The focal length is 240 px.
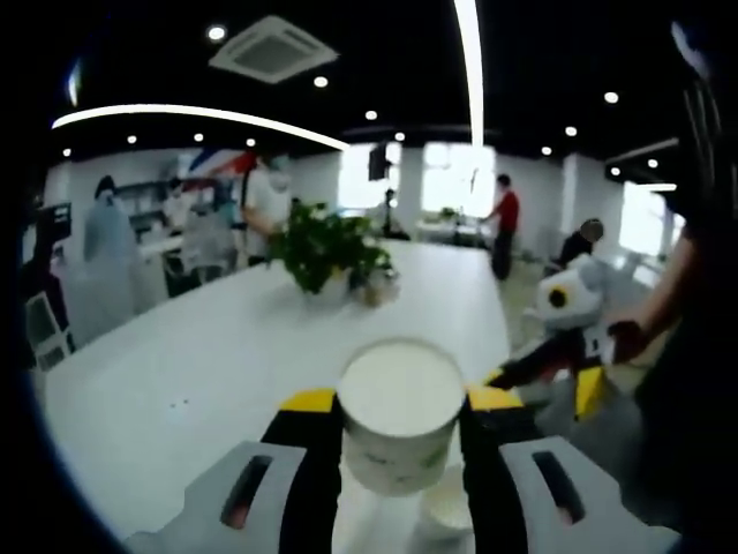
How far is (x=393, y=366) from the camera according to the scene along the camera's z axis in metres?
0.099

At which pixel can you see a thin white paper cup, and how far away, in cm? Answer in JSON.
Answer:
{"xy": [400, 416], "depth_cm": 8.0}

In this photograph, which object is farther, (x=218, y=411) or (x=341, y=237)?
(x=341, y=237)

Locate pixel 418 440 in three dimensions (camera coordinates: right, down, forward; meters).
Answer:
(0.009, 0.056, 0.075)

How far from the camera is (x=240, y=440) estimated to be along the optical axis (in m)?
0.274

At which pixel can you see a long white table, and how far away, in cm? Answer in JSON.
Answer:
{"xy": [206, 369], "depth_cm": 40.6}

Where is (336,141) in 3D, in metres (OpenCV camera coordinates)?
(-1.291, -3.184, 4.730)

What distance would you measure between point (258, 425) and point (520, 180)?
5.357 meters

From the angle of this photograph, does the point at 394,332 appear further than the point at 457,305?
No

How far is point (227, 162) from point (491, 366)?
5794 mm

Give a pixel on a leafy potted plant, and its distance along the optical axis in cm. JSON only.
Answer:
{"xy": [329, 247], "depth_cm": 67.0}

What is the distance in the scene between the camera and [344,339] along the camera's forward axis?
0.596 meters

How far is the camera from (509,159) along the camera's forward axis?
13.760ft

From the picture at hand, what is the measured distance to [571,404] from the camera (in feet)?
0.902

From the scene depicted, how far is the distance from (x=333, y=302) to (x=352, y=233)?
241mm

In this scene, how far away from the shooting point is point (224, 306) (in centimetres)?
70.3

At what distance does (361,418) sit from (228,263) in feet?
7.785

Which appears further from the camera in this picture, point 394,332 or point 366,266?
point 366,266

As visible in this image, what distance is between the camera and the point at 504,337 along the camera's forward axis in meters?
0.626

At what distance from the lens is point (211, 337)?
526 millimetres
